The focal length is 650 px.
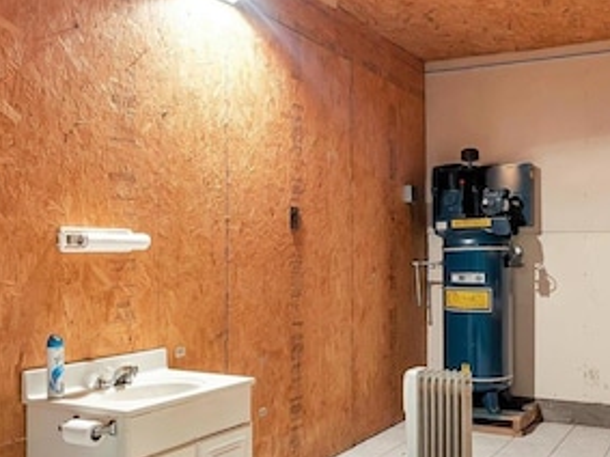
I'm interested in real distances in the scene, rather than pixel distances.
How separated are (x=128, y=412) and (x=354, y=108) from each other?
2730mm

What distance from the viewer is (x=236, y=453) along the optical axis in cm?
260

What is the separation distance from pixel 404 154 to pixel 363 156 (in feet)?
2.11

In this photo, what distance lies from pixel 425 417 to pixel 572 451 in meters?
1.34

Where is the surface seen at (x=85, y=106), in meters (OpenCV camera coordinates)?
(-0.82, -0.46, 2.64)

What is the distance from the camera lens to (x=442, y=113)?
5195 millimetres

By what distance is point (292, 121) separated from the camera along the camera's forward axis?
12.3ft

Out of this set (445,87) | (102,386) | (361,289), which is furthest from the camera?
(445,87)

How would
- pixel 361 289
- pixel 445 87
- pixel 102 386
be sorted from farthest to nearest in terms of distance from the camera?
pixel 445 87 → pixel 361 289 → pixel 102 386

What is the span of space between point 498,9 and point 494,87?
1.02 meters

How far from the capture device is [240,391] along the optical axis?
264 cm

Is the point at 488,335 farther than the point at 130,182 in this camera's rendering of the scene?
Yes

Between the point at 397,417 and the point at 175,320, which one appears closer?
the point at 175,320

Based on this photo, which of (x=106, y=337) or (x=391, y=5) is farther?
(x=391, y=5)

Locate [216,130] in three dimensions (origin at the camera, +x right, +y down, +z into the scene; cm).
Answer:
(-40, -47, 325)

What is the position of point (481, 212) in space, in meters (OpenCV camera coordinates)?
(1.32, -0.12, 4.70)

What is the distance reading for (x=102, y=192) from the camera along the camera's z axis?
2.69 m

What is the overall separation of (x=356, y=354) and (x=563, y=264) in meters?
1.73

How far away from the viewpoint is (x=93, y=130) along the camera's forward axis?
2.67 metres

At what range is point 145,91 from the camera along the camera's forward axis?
289 centimetres

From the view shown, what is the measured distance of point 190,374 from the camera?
2.87m

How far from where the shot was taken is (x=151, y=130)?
9.57 feet

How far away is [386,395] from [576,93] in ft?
8.61
